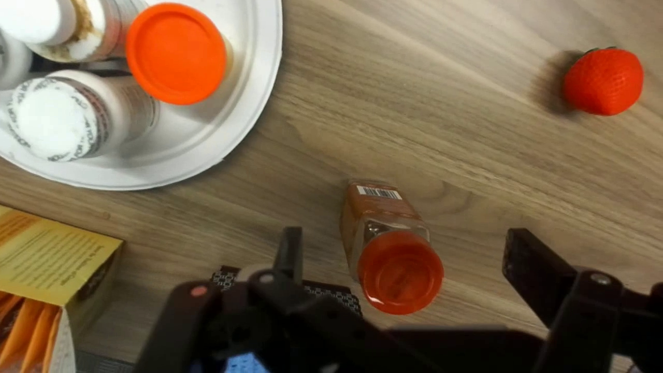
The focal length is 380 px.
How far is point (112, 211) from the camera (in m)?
0.283
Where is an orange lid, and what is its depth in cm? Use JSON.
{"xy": [176, 45], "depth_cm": 20.1}
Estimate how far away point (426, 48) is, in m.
0.264
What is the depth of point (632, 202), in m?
0.317
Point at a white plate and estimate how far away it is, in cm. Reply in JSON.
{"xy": [199, 131], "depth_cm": 25.9}
